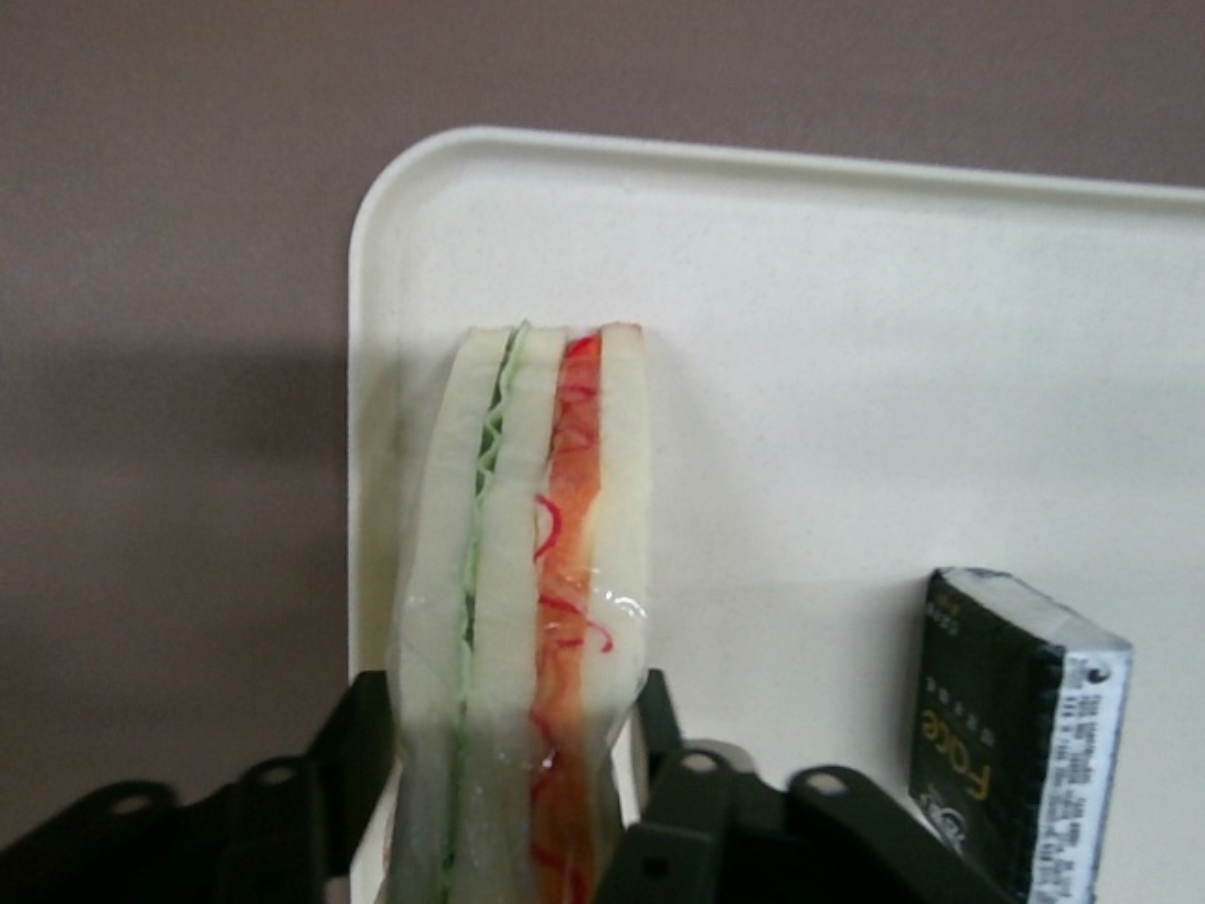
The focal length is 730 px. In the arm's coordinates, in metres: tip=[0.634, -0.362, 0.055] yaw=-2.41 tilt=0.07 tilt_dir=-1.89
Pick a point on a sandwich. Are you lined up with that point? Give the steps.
Sandwich: pixel (535, 624)
Spot straight below the gripper: (553, 695)
Gap right in the picture ≈ -0.003 m
Gap up in the picture ≈ 0.024 m
Picture right, in the arm's axes = (cos(yaw), sin(yaw)) = (cos(-2.41), sin(-2.41)) = (-0.744, -0.668)
Picture up, in the arm's axes = (-sin(yaw), cos(yaw)) = (0.668, -0.744)
Move = gap right × picture right + gap up × picture up = -0.003 × (-0.744, -0.668) + 0.024 × (0.668, -0.744) = (0.018, -0.016) m
New position = tip + move = (0.634, -0.362) + (0.018, -0.016) = (0.652, -0.378) m
Length of the move = √(0.018² + (-0.016)²) = 0.024 m
Lined up (within 0.02 m)? 0.024 ≥ 0.02, so no
